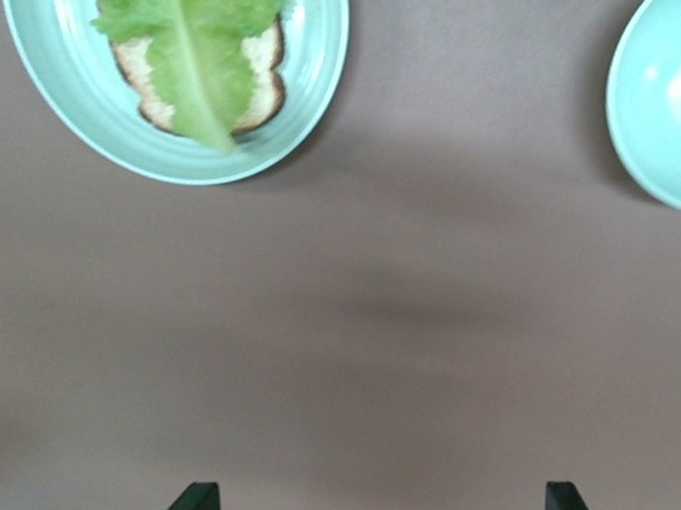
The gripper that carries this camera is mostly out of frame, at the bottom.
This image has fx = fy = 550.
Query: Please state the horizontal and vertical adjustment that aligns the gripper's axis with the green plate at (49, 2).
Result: Left by 20.9 cm, up by 21.6 cm
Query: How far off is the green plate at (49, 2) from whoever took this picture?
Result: 32.5 cm
